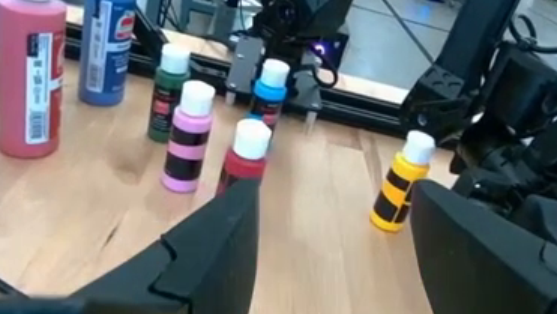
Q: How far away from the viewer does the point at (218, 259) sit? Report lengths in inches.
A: 2.8 in.
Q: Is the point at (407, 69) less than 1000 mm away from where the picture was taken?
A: No.
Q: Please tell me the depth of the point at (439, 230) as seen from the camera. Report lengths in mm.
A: 90 mm.
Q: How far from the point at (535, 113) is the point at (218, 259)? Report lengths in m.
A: 0.413 m.
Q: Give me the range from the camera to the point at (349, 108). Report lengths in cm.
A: 65.8 cm.
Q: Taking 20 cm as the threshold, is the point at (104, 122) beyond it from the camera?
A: Yes.
